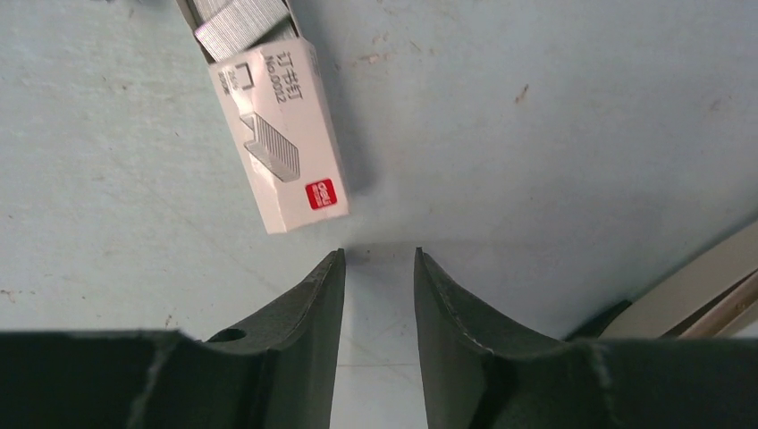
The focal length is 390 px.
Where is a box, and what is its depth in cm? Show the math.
Location: (266, 79)
Edge pixels: (257, 46), (308, 224)
Apparent size = √((308 − 257)² + (224 − 46)²) = 185 px
Actual size ≈ 5.3 cm
Depth = focal length × actual size / apparent size = 390 × 5.3 / 185 = 11.2 cm
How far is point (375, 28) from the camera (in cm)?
12.6
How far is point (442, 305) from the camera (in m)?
0.091
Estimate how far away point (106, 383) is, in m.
0.031
